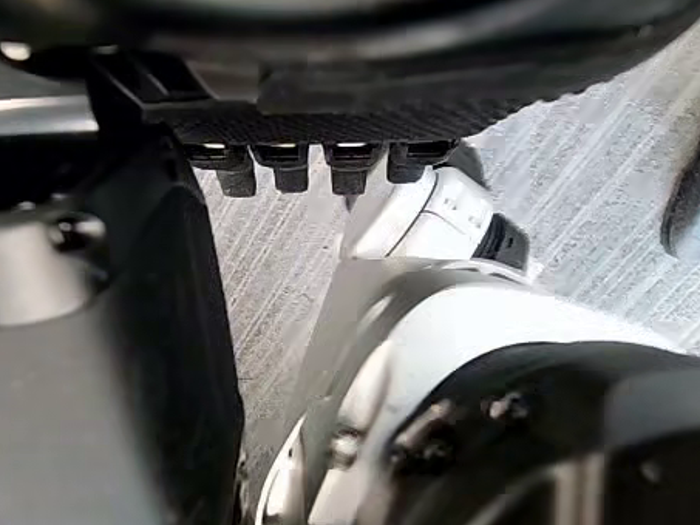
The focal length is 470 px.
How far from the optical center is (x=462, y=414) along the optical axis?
0.311ft

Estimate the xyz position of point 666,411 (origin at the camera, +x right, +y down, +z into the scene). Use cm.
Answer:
(4.8, 2.3, 7.4)

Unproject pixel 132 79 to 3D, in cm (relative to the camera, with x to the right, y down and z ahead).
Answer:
(-2.5, -2.1, 5.3)

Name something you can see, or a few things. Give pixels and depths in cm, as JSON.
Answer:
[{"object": "floor", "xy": [584, 164], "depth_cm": 57.9}]

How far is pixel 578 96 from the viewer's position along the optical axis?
0.56 meters

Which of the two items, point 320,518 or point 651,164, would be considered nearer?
point 320,518

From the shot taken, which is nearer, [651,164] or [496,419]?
[496,419]

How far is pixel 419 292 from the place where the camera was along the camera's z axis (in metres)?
0.16

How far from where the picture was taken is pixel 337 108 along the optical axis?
0.200 feet

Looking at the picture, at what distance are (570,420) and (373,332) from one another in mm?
85

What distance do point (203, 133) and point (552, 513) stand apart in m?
0.08

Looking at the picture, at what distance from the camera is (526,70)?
5.6 centimetres

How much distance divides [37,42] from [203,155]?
0.06 m

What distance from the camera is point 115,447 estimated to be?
0.05 metres

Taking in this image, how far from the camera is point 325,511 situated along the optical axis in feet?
0.35

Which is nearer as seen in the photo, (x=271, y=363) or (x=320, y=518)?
(x=320, y=518)

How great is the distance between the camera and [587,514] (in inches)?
2.64
